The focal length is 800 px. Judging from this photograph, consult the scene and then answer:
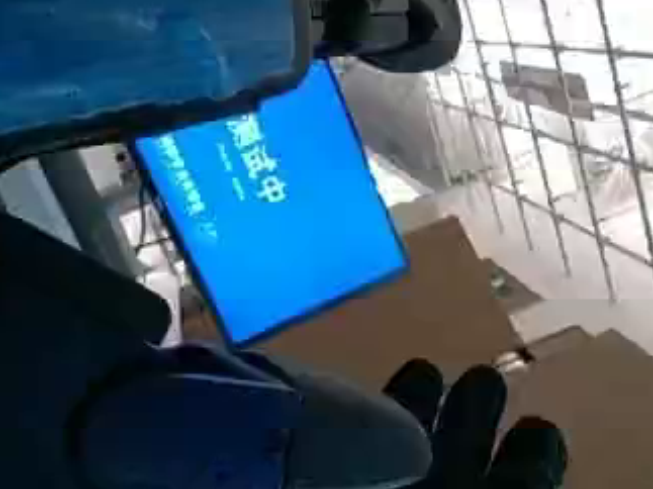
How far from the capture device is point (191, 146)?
1.236 m

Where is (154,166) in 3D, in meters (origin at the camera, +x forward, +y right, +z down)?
(1.230, -0.267, -0.121)

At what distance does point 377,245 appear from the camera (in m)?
1.362

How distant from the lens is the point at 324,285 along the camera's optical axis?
1351 mm

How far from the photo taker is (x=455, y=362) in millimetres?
4101

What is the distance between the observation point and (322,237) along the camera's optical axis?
4.365ft

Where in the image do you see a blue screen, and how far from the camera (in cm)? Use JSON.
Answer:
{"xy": [275, 205], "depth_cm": 129.6}

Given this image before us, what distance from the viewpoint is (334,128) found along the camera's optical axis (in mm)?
1292

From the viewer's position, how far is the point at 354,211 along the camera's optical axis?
1335 millimetres

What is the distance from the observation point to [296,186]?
1.297m

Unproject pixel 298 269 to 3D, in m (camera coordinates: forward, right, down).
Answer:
(1.332, -0.048, 0.042)
